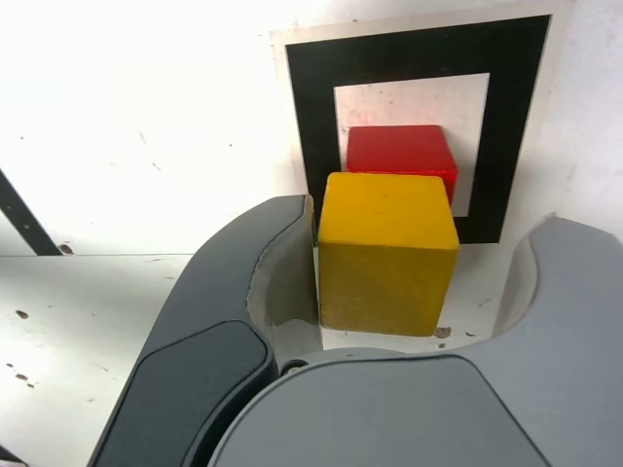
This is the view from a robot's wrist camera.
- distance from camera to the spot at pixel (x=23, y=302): 28.7 cm.
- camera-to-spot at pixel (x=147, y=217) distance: 21.8 cm.
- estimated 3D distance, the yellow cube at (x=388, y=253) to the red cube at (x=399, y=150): 5.8 cm.
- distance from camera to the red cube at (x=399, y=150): 14.9 cm.
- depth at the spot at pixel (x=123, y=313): 28.1 cm.
